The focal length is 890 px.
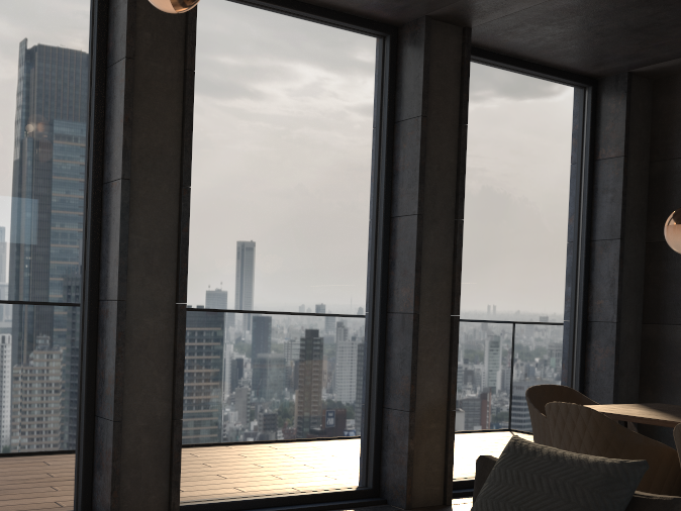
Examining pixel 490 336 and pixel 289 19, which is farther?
pixel 490 336

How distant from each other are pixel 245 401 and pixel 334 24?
234cm

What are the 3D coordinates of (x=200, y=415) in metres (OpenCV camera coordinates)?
(-0.78, 0.90, 4.91)

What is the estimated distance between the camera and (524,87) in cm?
652

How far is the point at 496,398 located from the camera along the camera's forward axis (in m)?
6.27

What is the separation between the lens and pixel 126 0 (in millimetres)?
4455

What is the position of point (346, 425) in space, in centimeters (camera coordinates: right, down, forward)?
(4, 106, 550)

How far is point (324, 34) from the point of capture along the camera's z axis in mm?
5511

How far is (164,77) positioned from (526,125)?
294 centimetres

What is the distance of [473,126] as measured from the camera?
6214 mm

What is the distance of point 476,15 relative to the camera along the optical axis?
5591 mm

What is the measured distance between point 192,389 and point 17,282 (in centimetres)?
113

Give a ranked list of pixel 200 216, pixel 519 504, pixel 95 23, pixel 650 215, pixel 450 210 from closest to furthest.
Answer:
pixel 519 504, pixel 95 23, pixel 200 216, pixel 450 210, pixel 650 215

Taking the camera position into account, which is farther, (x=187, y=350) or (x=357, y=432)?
(x=357, y=432)

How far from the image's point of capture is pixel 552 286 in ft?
21.8

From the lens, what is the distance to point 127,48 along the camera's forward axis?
14.6 ft

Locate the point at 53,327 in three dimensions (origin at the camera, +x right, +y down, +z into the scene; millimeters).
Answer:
(-1463, 364, 4442)

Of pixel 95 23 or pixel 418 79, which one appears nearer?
pixel 95 23

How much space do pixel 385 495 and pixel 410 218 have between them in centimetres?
173

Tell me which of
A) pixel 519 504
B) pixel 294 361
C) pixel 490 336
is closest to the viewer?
pixel 519 504

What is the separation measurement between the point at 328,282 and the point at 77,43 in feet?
6.51

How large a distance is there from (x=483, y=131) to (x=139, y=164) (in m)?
2.69

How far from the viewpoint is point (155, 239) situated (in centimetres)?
451
